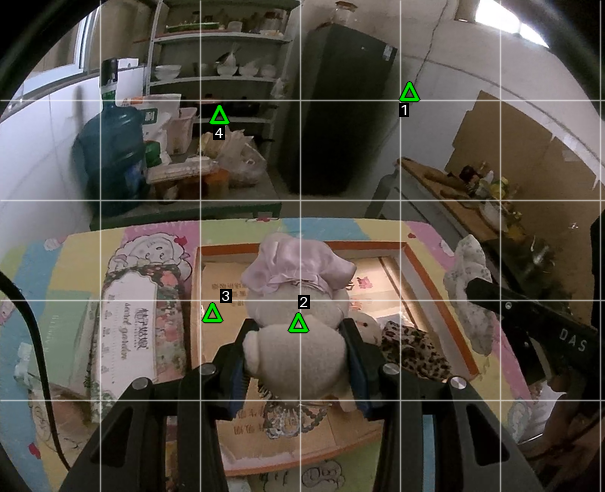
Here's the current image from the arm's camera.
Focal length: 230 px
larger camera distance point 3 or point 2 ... Point 3
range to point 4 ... 56.1 inches
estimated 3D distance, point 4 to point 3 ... 69.8 inches
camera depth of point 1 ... 50.6 inches
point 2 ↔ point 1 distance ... 79.1 inches
